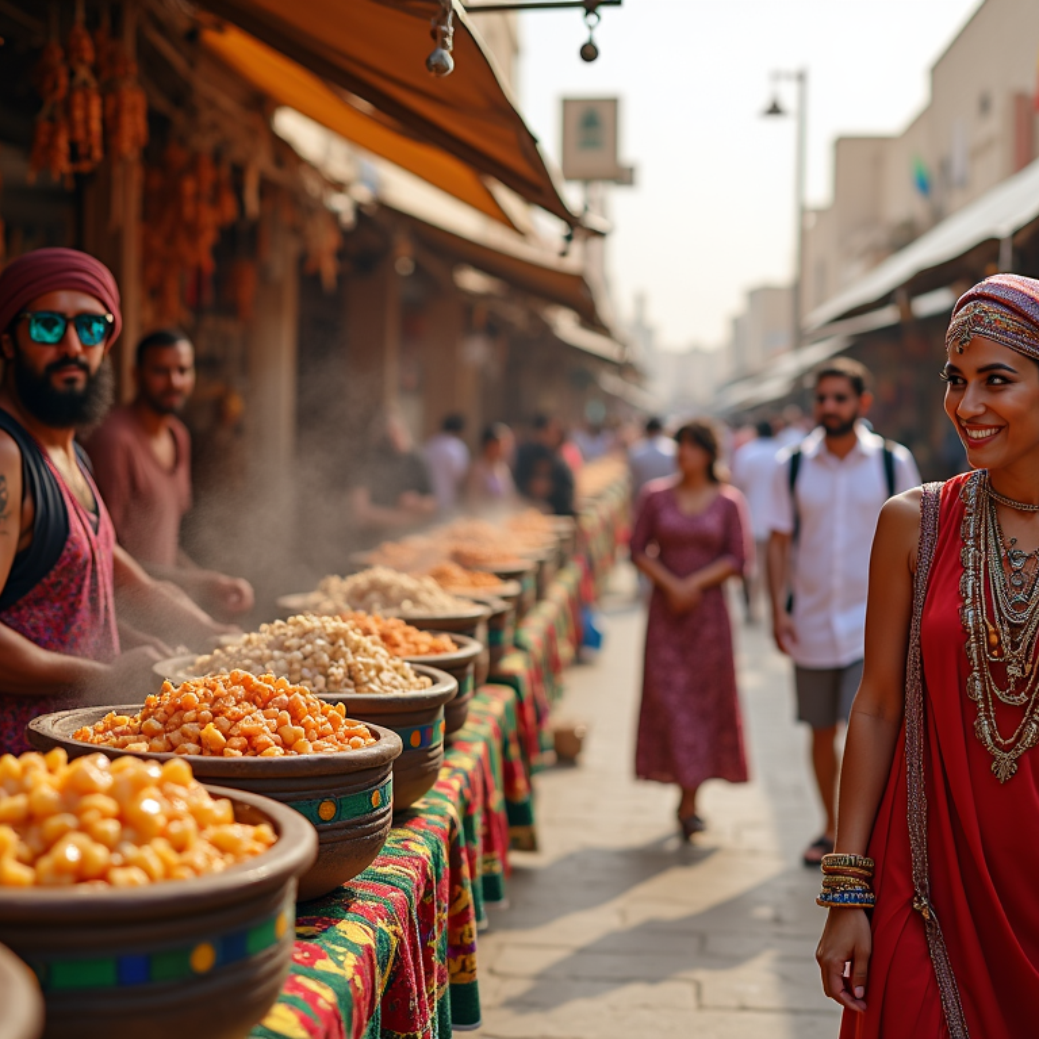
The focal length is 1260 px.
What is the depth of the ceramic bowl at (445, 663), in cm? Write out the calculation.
Endpoints: (410, 656), (452, 734)
Physical span: about 23.9 cm
Span in pixels = sqrt((452 - 410)^2 + (734 - 656)^2) = 89 px
Distance = focal length * physical span / span in pixels = 1260 * 23.9 / 89 = 338.4 cm
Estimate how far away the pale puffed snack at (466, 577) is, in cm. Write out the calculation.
Endpoints: (433, 566), (500, 586)
Physical span: about 28.6 cm
Span in pixels = sqrt((500 - 433)^2 + (586 - 566)^2) = 70 px
Distance = focal length * physical span / span in pixels = 1260 * 28.6 / 70 = 514.8 cm
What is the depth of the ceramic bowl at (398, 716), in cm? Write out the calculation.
Endpoints: (324, 693), (403, 810)
Physical span: about 30.3 cm
Span in pixels = sqrt((403 - 324)^2 + (810 - 693)^2) = 141 px
Distance = focal length * physical span / span in pixels = 1260 * 30.3 / 141 = 270.8 cm
